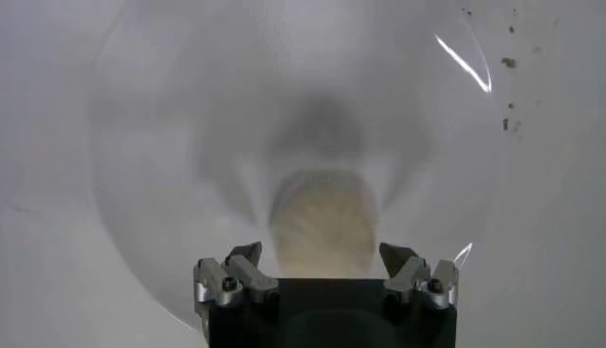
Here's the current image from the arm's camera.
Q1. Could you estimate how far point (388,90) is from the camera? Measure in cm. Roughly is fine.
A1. 26

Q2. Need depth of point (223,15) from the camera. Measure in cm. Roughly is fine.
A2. 23

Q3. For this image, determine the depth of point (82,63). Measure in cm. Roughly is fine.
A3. 23

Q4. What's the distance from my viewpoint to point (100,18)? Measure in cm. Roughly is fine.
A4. 23

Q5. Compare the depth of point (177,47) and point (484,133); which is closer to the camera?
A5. point (177,47)

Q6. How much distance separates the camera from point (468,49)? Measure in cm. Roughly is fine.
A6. 25

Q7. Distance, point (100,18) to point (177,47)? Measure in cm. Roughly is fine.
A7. 6

